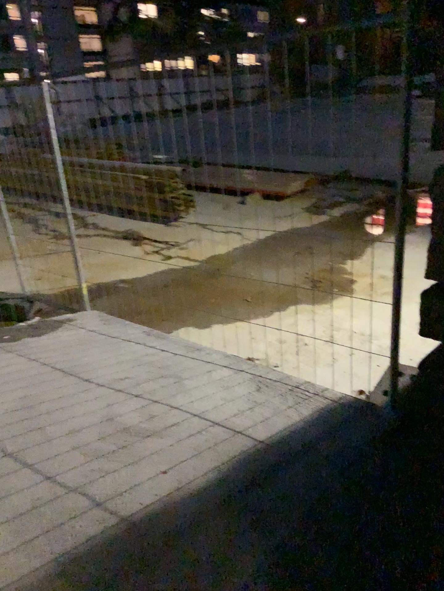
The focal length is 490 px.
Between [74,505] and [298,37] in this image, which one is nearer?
[74,505]

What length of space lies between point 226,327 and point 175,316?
22.5 inches

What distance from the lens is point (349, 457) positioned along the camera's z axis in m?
2.03

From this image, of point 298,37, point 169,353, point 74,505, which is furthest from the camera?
point 169,353

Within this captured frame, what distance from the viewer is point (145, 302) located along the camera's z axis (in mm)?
4465

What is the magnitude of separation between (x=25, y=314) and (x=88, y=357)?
122 centimetres

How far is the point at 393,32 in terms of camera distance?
185 centimetres

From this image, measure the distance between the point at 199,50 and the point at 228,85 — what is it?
0.77 feet

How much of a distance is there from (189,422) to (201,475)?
385 mm

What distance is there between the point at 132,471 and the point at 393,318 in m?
1.45

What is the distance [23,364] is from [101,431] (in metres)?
1.05

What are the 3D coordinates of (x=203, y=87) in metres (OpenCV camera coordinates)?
(-0.09, -1.03, 2.51)

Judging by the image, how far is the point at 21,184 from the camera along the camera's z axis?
3906 mm

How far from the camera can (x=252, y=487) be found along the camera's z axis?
1.93 m

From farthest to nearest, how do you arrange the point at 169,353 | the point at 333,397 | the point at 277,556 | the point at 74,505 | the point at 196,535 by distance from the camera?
1. the point at 169,353
2. the point at 333,397
3. the point at 74,505
4. the point at 196,535
5. the point at 277,556

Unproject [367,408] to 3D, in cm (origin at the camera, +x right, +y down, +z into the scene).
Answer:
(69, 57, 232)

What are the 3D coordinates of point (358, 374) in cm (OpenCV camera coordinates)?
(87, 54, 309)

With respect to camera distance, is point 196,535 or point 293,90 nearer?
point 196,535

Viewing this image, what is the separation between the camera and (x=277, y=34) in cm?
214

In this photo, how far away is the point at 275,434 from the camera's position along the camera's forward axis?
2219 millimetres

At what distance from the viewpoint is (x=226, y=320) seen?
12.8 ft

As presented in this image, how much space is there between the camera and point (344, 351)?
319 cm

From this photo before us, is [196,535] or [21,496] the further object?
[21,496]
